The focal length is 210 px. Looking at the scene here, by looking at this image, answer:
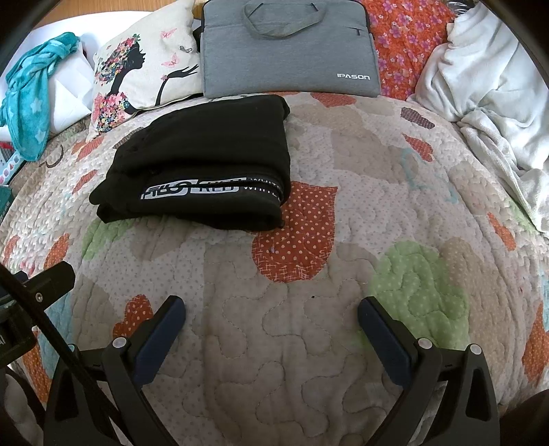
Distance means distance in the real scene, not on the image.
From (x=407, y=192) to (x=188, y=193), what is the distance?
7.42 inches

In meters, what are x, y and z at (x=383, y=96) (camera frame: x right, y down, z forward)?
(0.250, -0.310, 0.344)

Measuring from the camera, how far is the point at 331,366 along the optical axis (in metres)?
0.09

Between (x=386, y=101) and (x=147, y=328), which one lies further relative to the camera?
(x=386, y=101)

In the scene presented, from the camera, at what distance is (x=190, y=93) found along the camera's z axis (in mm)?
371

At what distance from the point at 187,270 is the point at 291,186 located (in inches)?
4.21

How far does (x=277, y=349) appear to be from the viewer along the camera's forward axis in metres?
0.10

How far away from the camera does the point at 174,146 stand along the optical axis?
14.1cm

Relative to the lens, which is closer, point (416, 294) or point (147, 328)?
point (147, 328)

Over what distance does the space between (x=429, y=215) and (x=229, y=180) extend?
0.553 feet

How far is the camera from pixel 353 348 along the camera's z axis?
0.09m

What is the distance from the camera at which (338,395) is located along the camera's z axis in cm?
7.9

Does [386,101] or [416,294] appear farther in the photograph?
[386,101]

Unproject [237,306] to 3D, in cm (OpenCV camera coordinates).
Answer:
(-1.9, 3.9, 11.3)

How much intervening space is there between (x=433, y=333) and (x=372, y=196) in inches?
4.79

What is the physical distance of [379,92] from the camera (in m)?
0.32

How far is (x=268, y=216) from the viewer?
12.9 centimetres
